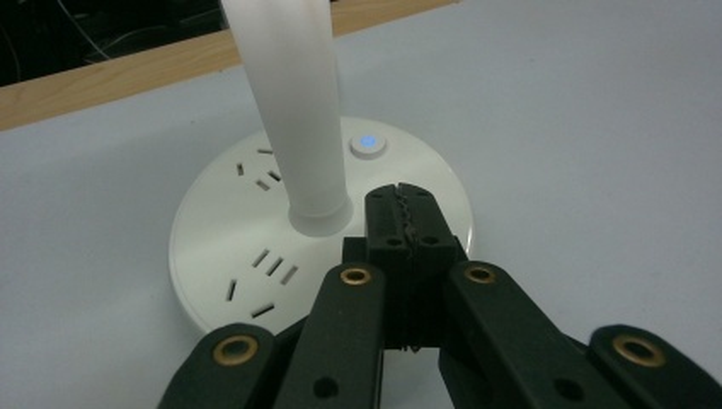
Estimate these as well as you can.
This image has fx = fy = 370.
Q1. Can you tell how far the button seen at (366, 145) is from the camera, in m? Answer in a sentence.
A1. Measured from the camera, the button seen at (366, 145) is 0.161 m away.

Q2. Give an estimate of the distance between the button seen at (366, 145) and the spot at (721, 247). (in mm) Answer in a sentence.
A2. Measured point to point, the button seen at (366, 145) and the spot at (721, 247) are 161 mm apart.

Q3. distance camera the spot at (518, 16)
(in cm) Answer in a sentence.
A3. The spot at (518, 16) appears at a camera distance of 29.0 cm.

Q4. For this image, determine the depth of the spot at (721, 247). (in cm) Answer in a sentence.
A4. Measured from the camera, the spot at (721, 247) is 16.1 cm away.

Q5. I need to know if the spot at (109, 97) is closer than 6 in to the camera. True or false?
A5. False.

